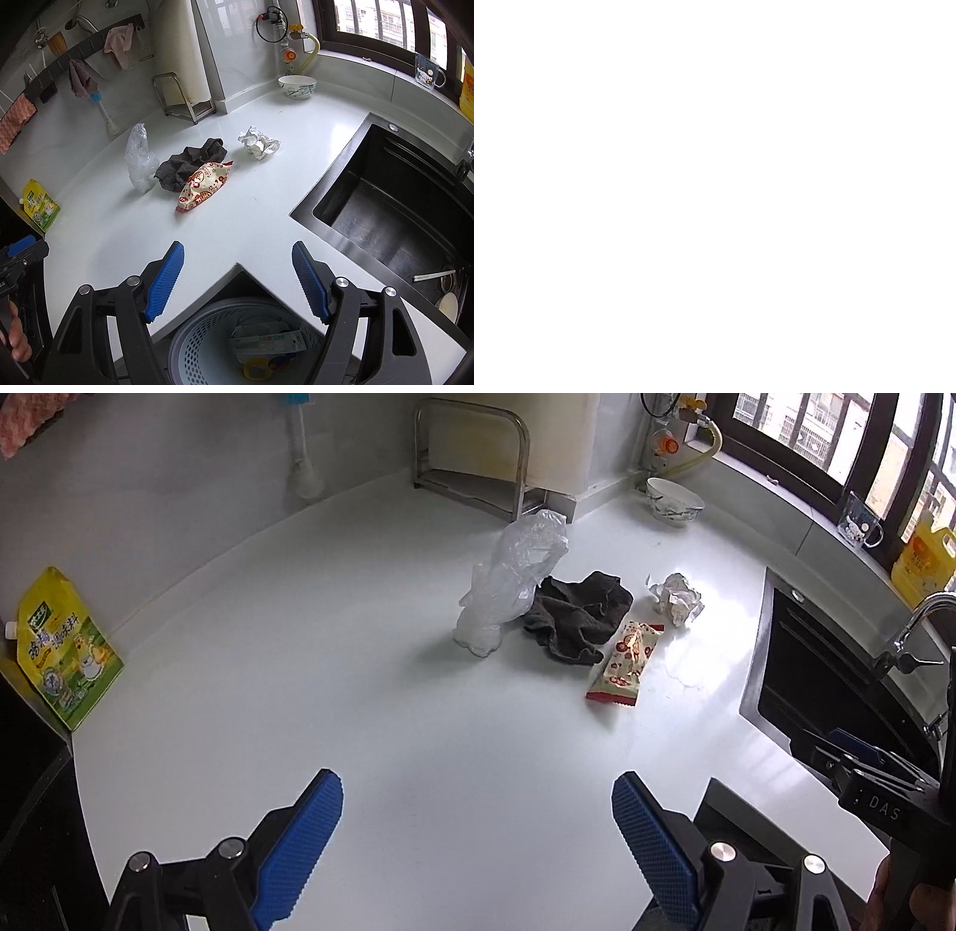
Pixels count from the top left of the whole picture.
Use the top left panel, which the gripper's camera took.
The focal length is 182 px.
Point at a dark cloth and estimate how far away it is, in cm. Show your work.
Pixel: (189, 165)
Edge pixels: (159, 185), (222, 139)
Apparent size = √((222 − 159)² + (185 − 139)²) = 78 px
Actual size ≈ 14.8 cm
Depth = focal length × actual size / apparent size = 182 × 14.8 / 78 = 34.5 cm
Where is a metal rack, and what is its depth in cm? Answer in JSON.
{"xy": [184, 98], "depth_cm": 40.2}
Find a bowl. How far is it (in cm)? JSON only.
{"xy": [297, 86], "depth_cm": 40.9}
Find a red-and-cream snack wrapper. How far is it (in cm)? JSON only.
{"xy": [205, 185], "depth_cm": 28.3}
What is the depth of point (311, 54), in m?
0.422
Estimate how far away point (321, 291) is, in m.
0.069
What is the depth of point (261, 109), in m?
0.454
